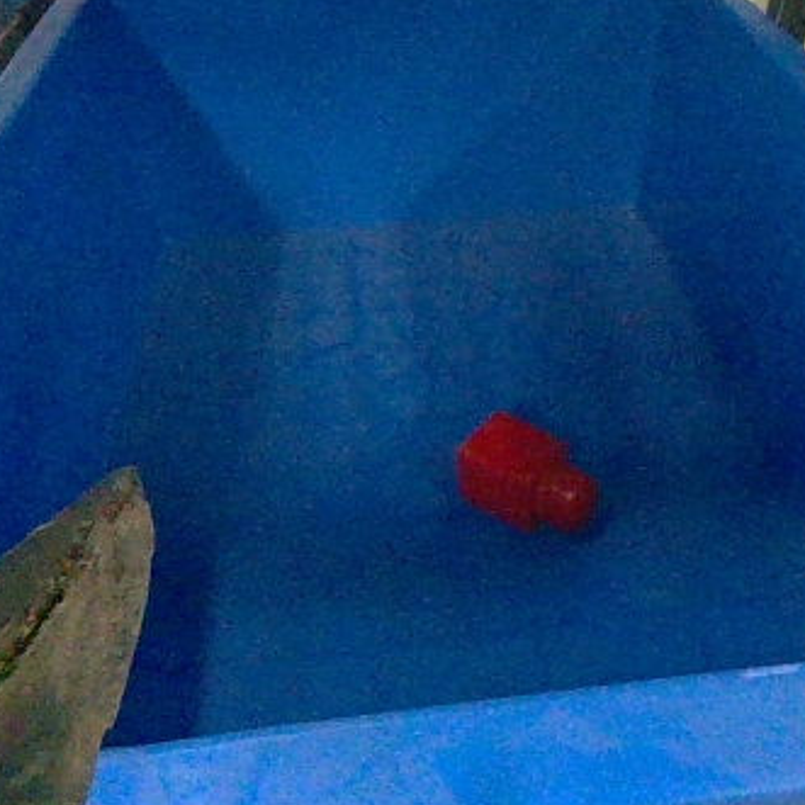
What gripper opening do I need for the red block?
4.1 cm

What's the end-to-end length of the red block?
6.3 cm

